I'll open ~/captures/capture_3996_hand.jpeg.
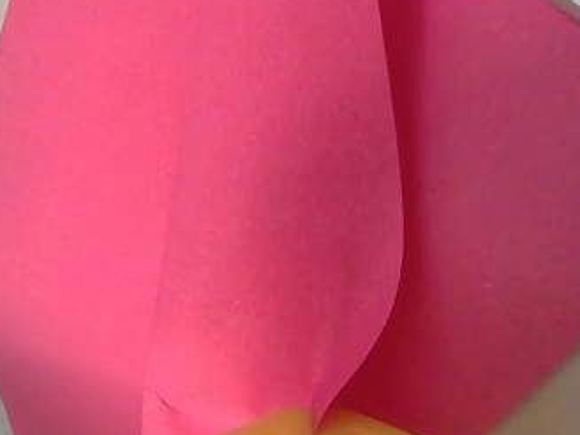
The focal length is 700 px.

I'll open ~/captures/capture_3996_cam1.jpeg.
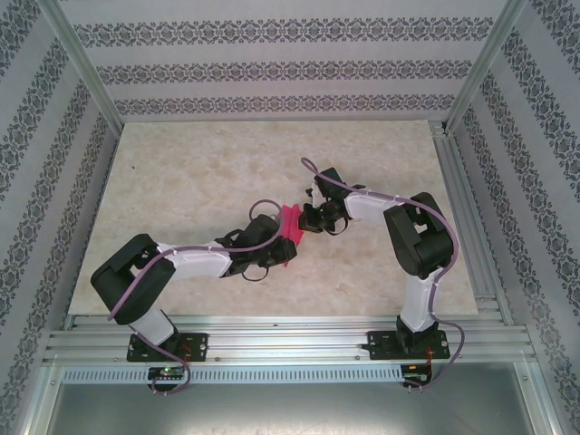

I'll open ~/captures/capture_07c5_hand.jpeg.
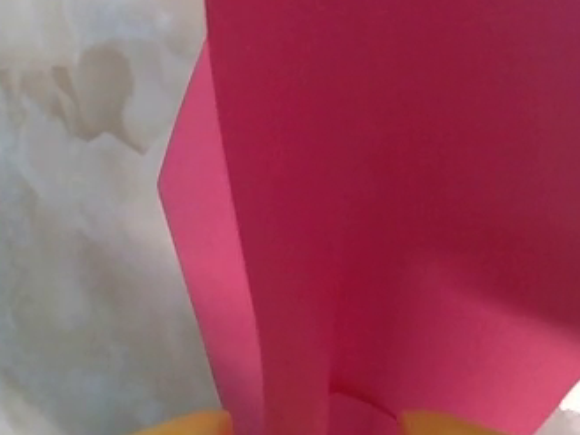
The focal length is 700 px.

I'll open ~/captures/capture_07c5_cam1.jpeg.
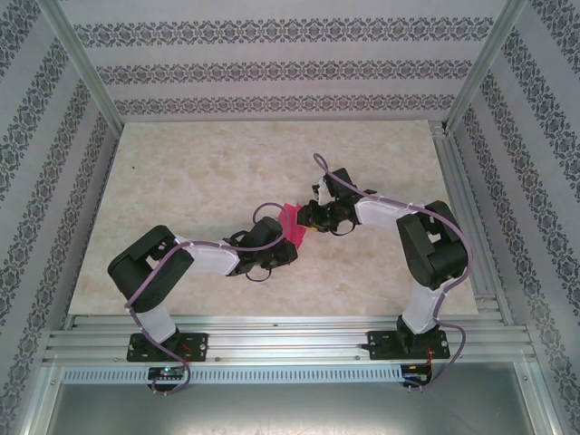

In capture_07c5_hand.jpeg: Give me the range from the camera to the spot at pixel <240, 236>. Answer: 6.1 in
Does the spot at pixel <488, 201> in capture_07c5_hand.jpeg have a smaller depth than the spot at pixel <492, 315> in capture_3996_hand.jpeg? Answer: no
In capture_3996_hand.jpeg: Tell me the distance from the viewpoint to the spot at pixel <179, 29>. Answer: 3.8 in
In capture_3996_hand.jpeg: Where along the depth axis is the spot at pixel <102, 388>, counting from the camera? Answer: 5.3 in
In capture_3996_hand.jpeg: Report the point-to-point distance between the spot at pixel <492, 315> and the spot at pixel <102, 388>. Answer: 3.3 in
